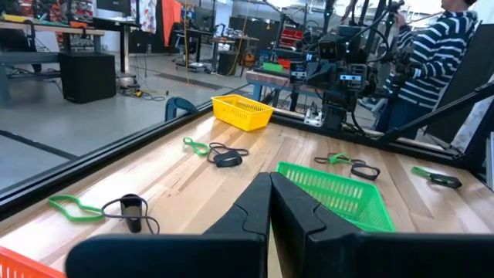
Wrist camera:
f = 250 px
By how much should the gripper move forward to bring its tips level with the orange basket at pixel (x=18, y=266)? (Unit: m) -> 0.043 m
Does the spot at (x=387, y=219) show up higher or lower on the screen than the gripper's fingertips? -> lower
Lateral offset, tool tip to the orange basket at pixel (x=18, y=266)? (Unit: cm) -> 18.0 cm left
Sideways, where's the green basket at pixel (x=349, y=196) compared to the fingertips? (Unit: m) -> 0.144 m right
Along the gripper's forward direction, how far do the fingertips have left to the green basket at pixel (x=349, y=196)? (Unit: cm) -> 23.6 cm
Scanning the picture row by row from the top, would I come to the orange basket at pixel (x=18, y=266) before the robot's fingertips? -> no
